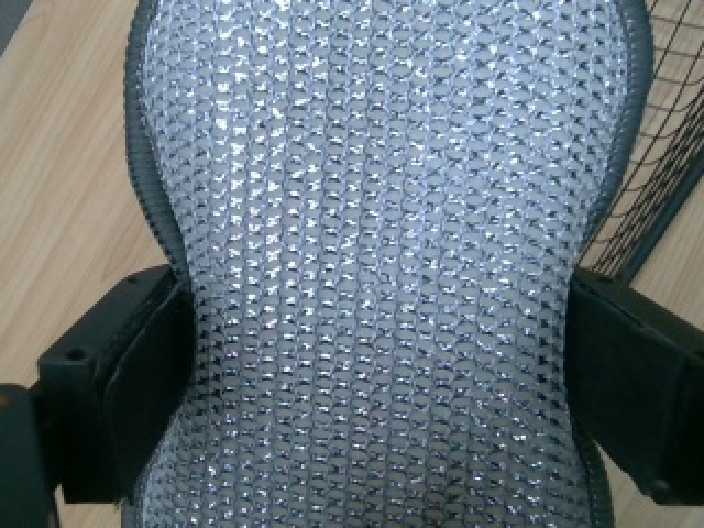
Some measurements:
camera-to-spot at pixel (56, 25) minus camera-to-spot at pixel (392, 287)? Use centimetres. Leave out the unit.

24.6

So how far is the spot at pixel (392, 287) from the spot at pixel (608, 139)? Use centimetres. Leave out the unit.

4.4

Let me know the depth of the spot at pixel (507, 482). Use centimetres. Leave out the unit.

8.8

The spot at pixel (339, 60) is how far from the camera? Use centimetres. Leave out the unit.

7.9

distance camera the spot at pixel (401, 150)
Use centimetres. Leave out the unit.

8.2

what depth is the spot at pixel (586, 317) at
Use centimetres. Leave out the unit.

8.5

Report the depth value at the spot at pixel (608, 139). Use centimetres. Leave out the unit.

8.4

